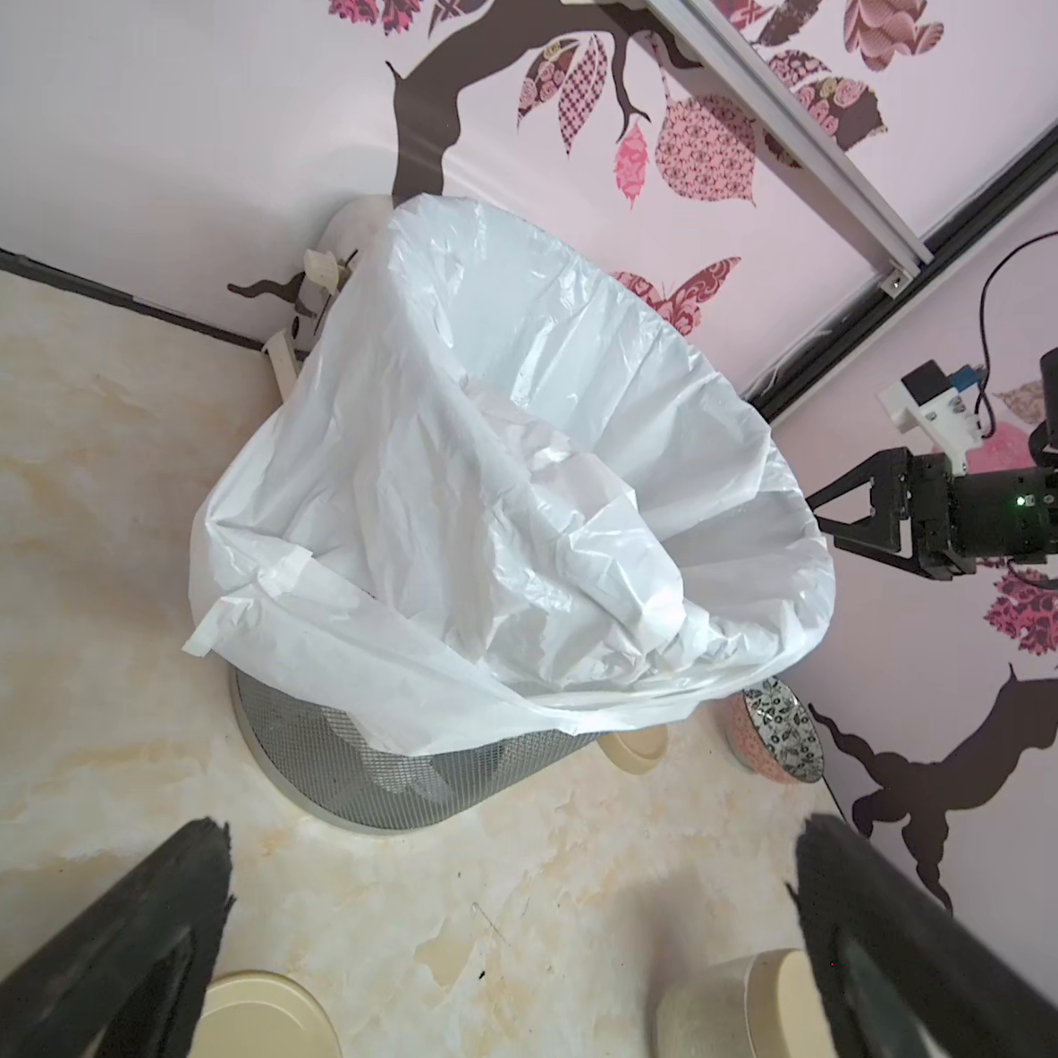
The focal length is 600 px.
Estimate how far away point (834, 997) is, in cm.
8.4
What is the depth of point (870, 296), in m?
0.835
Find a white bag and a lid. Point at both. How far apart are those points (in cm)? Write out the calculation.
White bag: at (509, 538), depth ≈ 18.6 cm
Lid: at (264, 1026), depth ≈ 20.6 cm
Difference across the image ≈ 18.0 cm
Depth difference = 20.6 - 18.6 = 2.0 cm
Straight-line distance = sqrt(difference across the image^2 + depth difference^2) = sqrt(18.0^2 + 2.0^2) = 18.1 cm
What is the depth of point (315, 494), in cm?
23.8
